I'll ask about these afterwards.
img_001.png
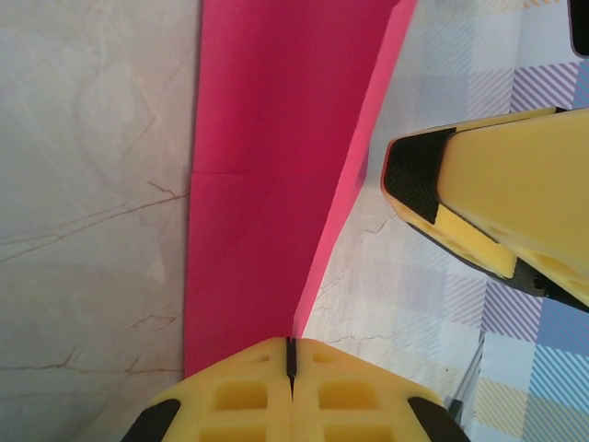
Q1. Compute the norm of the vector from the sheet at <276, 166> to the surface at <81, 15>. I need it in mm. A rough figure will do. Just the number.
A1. 48

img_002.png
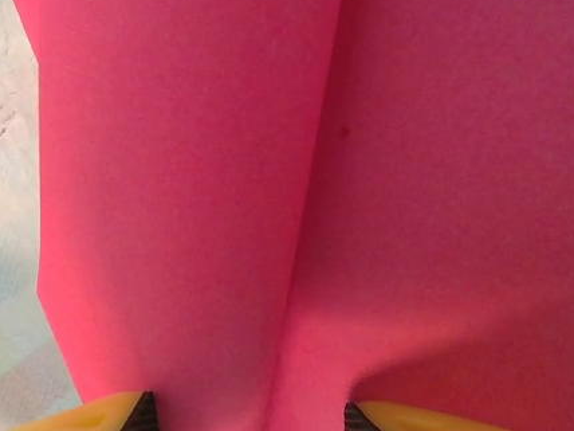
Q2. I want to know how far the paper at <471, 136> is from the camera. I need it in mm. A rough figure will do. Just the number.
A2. 60

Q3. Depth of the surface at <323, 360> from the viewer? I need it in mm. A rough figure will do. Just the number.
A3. 84

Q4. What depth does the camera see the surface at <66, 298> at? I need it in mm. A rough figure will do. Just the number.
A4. 98

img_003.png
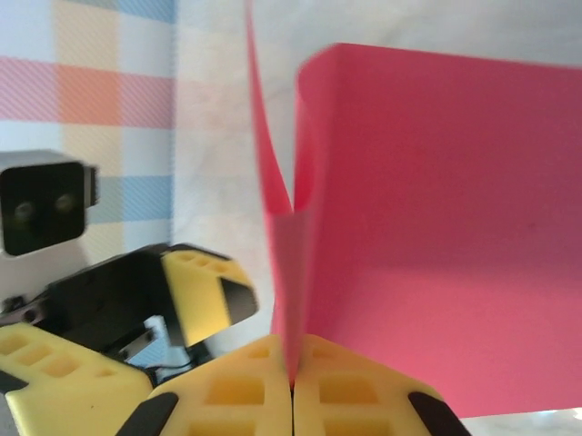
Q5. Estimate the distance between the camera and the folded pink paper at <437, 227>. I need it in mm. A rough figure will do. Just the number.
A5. 156

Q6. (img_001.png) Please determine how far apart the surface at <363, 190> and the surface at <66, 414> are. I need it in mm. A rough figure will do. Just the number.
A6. 130

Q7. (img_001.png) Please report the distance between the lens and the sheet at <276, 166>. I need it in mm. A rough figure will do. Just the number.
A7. 88

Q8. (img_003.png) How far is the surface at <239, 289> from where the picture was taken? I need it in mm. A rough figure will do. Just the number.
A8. 189

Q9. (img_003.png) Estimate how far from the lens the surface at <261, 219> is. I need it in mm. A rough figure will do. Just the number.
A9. 342

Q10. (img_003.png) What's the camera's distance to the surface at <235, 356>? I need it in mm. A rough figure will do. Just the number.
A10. 77

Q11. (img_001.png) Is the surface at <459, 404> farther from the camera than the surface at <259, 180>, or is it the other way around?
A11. surface at <459, 404>

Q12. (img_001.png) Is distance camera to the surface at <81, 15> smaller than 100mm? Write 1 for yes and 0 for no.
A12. 1

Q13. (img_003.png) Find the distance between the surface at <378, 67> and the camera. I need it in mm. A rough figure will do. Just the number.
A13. 166

